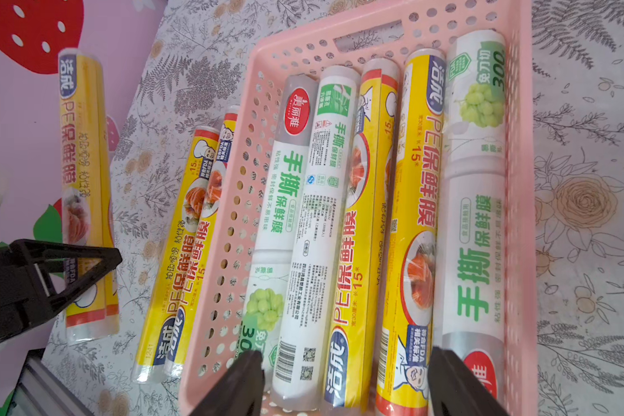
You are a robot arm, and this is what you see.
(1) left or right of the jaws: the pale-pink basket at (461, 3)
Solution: Right.
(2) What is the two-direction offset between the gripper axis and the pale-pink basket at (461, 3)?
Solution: 9.2cm right and 12.4cm up.
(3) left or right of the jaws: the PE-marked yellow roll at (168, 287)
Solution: Left.
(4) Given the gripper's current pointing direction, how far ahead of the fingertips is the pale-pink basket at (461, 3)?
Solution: Approx. 20.6cm.
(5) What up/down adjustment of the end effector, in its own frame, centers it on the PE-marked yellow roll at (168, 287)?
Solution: 14.9cm down.
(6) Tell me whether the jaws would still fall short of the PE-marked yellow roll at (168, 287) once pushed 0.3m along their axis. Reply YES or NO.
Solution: NO.
